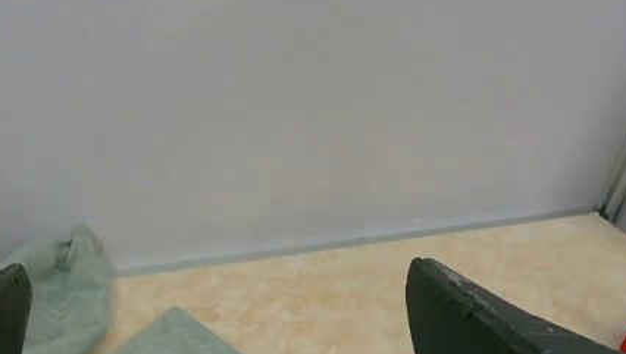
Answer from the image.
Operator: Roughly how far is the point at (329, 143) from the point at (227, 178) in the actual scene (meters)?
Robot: 0.133 meters
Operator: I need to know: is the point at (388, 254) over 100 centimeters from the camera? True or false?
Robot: False
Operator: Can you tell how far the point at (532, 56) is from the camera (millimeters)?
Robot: 851 millimeters
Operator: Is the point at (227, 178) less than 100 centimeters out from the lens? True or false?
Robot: True
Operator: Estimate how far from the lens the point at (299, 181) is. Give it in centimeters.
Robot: 79.0 centimeters
